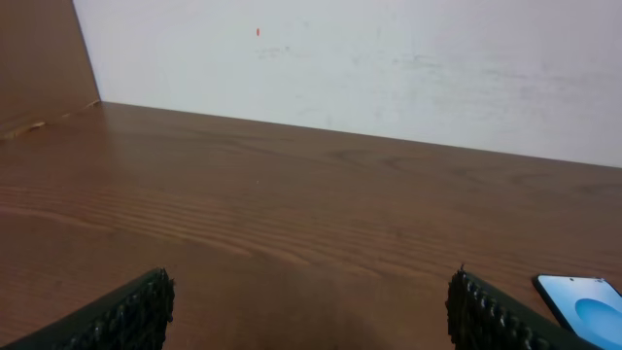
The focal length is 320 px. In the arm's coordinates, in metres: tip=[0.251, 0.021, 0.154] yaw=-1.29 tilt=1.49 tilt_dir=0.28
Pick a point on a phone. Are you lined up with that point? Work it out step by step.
Phone: pixel (581, 297)
Where the gripper would land if it went straight down: below the picture
Error right in the picture ≈ 0.270 m
Error up in the picture ≈ 0.134 m
Picture right, in the arm's axes = (cos(yaw), sin(yaw)) = (cos(-1.29), sin(-1.29)) = (0.277, -0.961)
Picture up, in the arm's axes = (-sin(yaw), cos(yaw)) = (0.961, 0.277)
Move = error right × picture right + error up × picture up = 0.270 × (0.277, -0.961) + 0.134 × (0.961, 0.277) = (0.204, -0.222) m
Goal = tip + move = (0.251, 0.021) + (0.204, -0.222) = (0.455, -0.201) m
Distance to move = √(0.204² + (-0.222)²) = 0.301 m
Lined up (within 0.02 m)? 0.301 ≥ 0.02, so no
